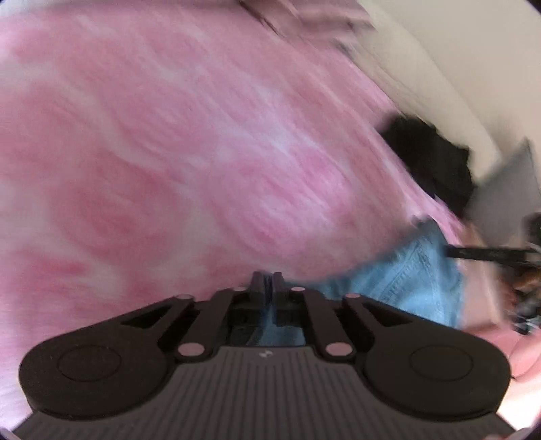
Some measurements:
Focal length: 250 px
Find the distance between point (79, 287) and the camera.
Around 12 centimetres.
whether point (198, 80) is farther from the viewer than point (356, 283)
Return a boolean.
True
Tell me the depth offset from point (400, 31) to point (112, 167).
Around -47 centimetres.
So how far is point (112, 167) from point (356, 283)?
Around 23 centimetres.
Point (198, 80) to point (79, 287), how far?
Around 26 centimetres.
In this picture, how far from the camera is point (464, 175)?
Around 56 centimetres.
